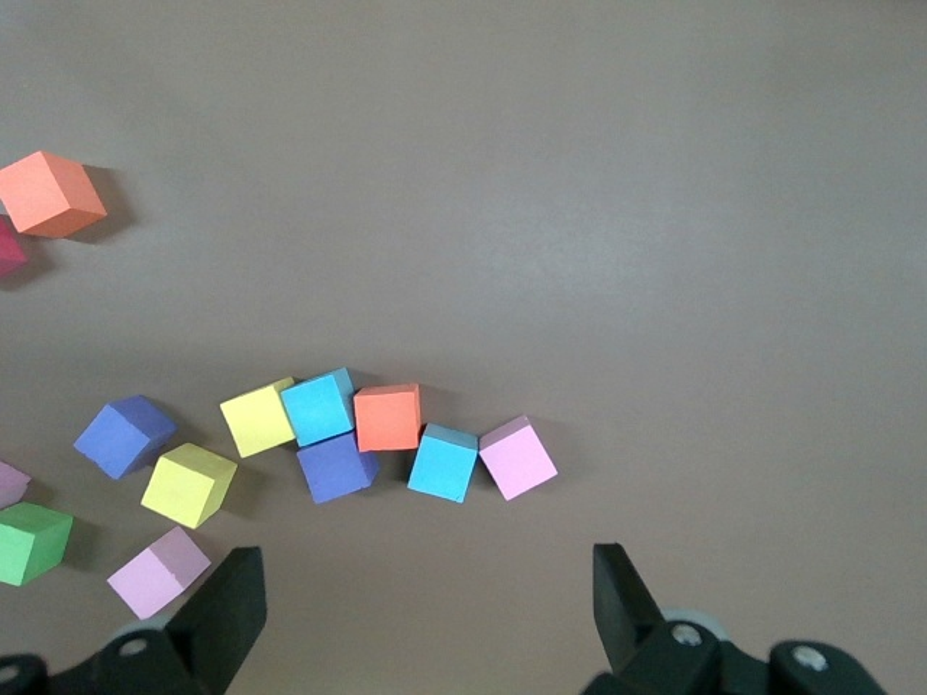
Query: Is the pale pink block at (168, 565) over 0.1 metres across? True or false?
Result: false
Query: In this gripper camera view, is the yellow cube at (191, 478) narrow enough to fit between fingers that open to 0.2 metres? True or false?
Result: true
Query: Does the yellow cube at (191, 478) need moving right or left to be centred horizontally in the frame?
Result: right
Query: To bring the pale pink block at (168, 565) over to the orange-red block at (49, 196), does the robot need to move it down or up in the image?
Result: up
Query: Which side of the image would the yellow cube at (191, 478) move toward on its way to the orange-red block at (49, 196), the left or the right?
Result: left
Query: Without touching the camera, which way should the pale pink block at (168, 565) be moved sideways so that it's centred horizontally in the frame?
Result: right
